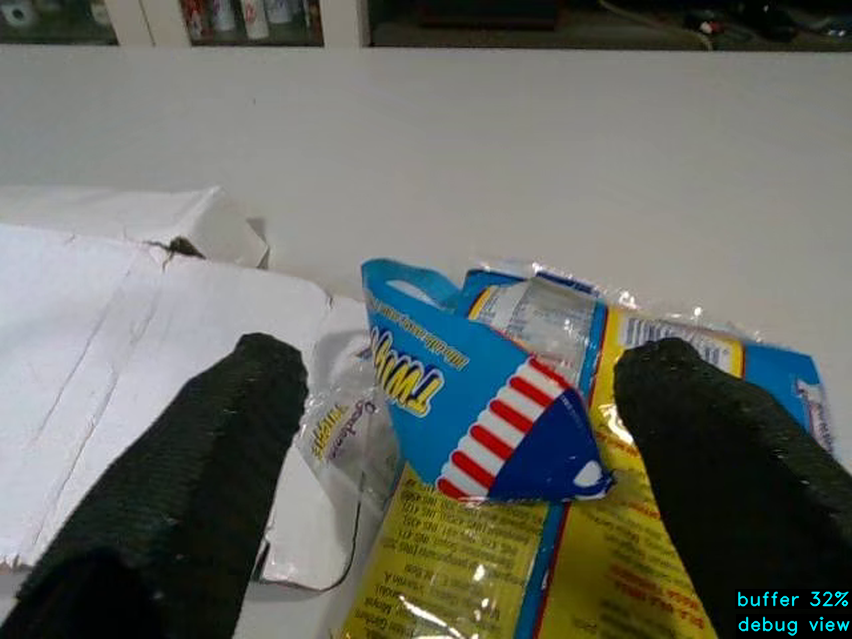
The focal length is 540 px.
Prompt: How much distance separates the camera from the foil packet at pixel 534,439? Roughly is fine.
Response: Approx. 116 millimetres.

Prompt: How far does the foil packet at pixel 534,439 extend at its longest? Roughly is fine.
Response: Approx. 69 millimetres.

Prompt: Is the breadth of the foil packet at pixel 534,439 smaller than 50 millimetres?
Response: Yes.

